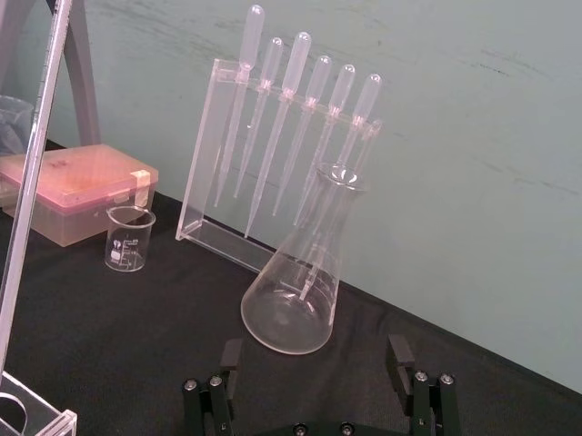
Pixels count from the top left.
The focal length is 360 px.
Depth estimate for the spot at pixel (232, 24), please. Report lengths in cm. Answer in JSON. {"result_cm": 63.0}
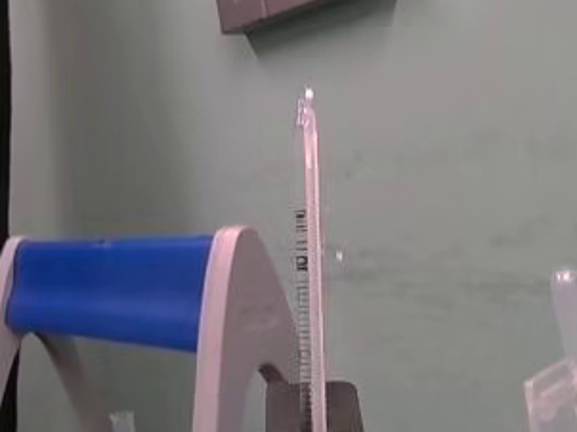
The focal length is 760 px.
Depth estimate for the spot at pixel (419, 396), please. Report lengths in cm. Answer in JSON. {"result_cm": 84.2}
